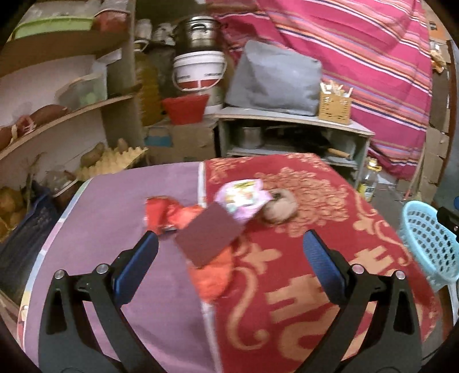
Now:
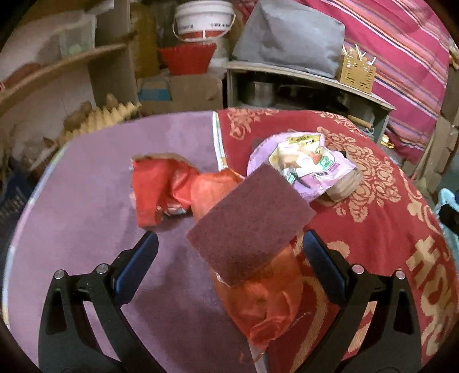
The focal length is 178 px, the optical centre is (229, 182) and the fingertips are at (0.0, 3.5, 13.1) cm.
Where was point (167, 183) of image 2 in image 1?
[164, 212]
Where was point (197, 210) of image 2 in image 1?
[180, 227]
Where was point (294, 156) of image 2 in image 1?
[233, 196]
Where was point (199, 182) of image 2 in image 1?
[183, 212]
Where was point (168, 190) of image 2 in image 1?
[164, 216]
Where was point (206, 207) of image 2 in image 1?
[185, 225]
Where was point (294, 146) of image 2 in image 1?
[237, 190]
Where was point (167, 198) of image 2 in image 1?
[164, 220]
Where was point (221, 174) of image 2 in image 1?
[195, 208]
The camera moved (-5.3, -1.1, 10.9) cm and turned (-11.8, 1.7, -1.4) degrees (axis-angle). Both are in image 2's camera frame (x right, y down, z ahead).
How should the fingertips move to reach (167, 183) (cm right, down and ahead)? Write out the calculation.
Same point in image 1: (164, 212)
Lens distortion: too large to triangulate
Depth ≈ 13.7 cm
Right of the camera ≈ -5.0 cm
Down from the camera ≈ 0.0 cm
From the fingertips = (right, down, depth) - fingertips = (-5.0, 0.0, 13.7) - (0.0, 3.5, 13.1) = (-5.0, -3.5, 0.6) cm
Between the fingers? no
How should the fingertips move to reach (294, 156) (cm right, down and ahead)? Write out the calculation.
Same point in image 1: (233, 196)
Lens distortion: small
Corrected for the turn = (233, 196) rotated by (11.8, -1.7, 1.4) degrees = (228, 159)
Disparity in x = 228 - 294 = -66 px
Pixels from centre = 228 - 229 = -1 px
Depth = (focal length × move right - pixels from centre × move ahead) / disparity = (178 × (-5.3) - (-1) × 10.9) / (-66) = (-943.4 - (-10.9)) / (-66) = -932.5 / (-66) = 14.1 cm
Right of the camera ≈ 5.5 cm
Down from the camera ≈ -2.2 cm
From the fingertips = (right, down, depth) - fingertips = (5.5, -2.2, 14.1) - (0.0, 3.5, 13.1) = (5.5, -5.7, 1.0) cm
Between the fingers? no
